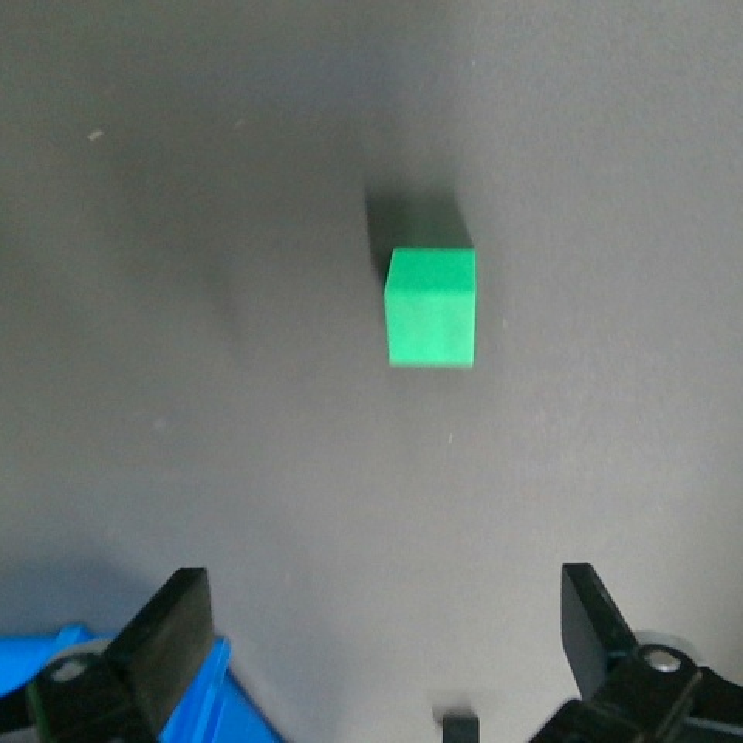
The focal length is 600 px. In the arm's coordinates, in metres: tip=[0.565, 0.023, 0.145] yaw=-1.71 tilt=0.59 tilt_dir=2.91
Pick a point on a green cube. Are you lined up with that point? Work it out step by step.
Green cube: at (429, 297)
Where the gripper would land: (415, 358)
Error right in the picture ~ 0.006 m
Error up in the picture ~ 0.030 m
Picture right, in the arm's axes = (cos(yaw), sin(yaw)) = (cos(-1.71), sin(-1.71)) = (-0.139, -0.990)
Picture up, in the arm's axes = (-sin(yaw), cos(yaw)) = (0.990, -0.139)
Move = error right * picture right + error up * picture up = 0.006 * (-0.139, -0.990) + 0.030 * (0.990, -0.139) = (0.029, -0.010) m
Goal = tip + move = (0.565, 0.023) + (0.029, -0.010) = (0.594, 0.013) m
Distance to move = sqrt(0.029**2 + (-0.010)**2) = 0.031 m
Lined up (within 0.02 m)? 0.031 >= 0.02, so no
